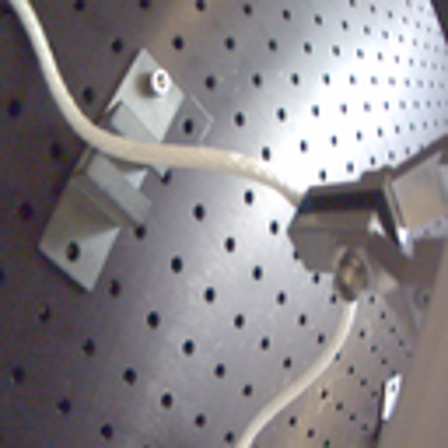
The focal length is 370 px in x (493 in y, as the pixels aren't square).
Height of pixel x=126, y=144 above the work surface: 3.4 centimeters.
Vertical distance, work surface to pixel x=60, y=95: 1.5 centimeters.
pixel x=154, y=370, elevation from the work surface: 0.0 centimeters.
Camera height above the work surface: 16.6 centimeters.
